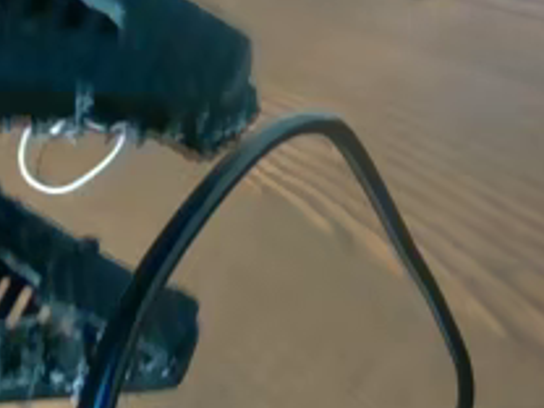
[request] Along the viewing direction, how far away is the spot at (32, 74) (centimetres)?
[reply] 8.9 centimetres
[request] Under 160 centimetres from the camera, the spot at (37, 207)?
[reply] Yes
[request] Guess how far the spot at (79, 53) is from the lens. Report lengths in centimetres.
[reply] 9.1 centimetres
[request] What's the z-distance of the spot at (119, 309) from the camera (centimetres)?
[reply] 11.5 centimetres
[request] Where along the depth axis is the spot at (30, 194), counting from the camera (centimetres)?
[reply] 76.9 centimetres
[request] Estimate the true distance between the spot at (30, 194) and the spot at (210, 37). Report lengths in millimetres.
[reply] 703 millimetres
